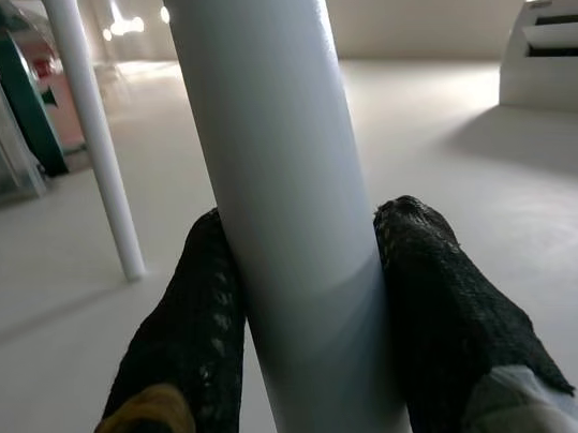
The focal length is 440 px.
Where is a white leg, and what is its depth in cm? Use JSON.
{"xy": [251, 29], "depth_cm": 6.3}
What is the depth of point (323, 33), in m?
0.068
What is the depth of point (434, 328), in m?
0.061
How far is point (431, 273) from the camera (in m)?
0.065
